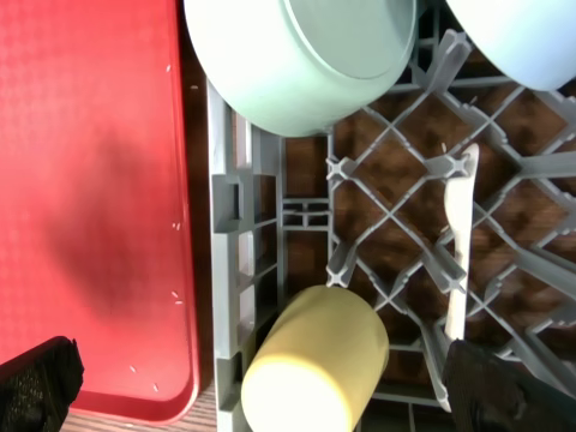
In the wrist camera image, pointing straight at the mint green bowl @ 300,54 requires the gripper to move up.
Checking the yellow cup @ 318,361 against the light blue bowl @ 540,37, the one nearer my gripper is the yellow cup.
Depth-wise, along the approach, the mint green bowl @ 300,54 lies in front of the fingers by 0.10 m.
To grasp the mint green bowl @ 300,54, the jaws have to slide right.
